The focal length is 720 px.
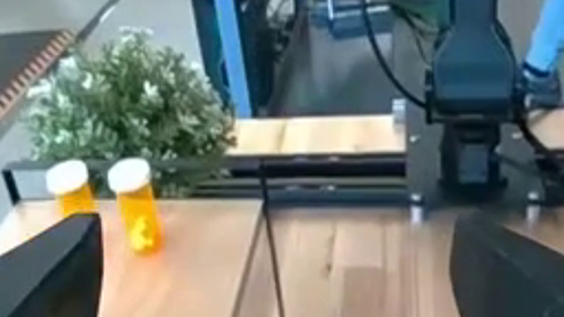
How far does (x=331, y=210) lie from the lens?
74.4 cm

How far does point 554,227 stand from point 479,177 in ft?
0.26

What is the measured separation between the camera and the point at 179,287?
0.45 metres

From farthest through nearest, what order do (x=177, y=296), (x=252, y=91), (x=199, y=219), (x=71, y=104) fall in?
(x=252, y=91)
(x=71, y=104)
(x=199, y=219)
(x=177, y=296)

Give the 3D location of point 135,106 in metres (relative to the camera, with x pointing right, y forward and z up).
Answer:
(-0.123, 0.589, 0.044)

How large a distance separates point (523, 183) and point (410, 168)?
0.11 m

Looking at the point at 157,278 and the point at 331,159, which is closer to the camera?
the point at 157,278

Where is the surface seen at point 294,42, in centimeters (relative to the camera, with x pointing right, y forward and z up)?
(4.3, 285.1, 46.3)

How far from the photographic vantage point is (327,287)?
2.127ft

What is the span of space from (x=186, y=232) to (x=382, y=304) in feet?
0.70

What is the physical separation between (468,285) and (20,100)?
3163 millimetres

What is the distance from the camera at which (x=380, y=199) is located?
2.412 ft

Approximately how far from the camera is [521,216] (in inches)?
27.49

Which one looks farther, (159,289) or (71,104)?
(71,104)

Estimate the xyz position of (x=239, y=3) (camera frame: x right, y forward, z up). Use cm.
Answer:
(-11.7, 188.8, 41.5)

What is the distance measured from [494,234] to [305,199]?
650 mm

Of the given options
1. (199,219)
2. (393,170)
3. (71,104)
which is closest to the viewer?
(199,219)

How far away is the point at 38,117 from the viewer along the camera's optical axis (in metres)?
0.60

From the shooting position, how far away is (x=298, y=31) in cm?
289.9

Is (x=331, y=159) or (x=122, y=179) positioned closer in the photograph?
(x=122, y=179)

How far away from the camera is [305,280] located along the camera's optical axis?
0.66m

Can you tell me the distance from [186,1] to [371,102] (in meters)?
1.75

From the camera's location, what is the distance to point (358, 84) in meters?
2.52
